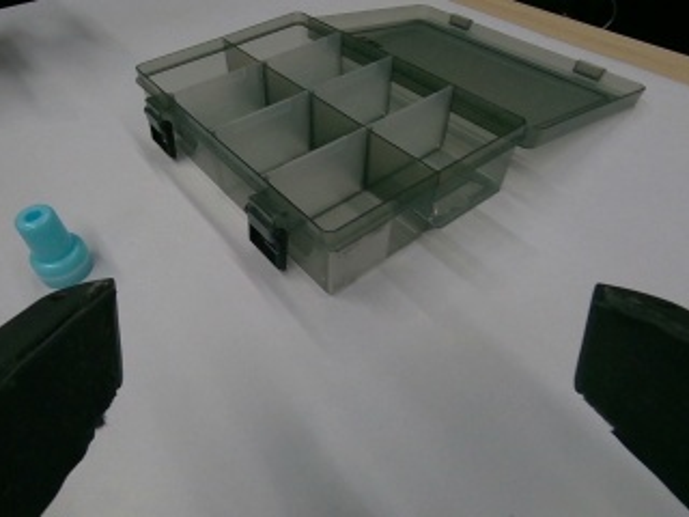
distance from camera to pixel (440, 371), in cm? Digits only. 19.3
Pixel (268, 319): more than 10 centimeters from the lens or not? yes
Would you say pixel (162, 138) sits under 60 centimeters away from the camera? yes
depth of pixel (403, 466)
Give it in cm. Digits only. 16.7
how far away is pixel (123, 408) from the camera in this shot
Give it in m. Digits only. 0.178
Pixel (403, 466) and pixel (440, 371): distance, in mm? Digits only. 42
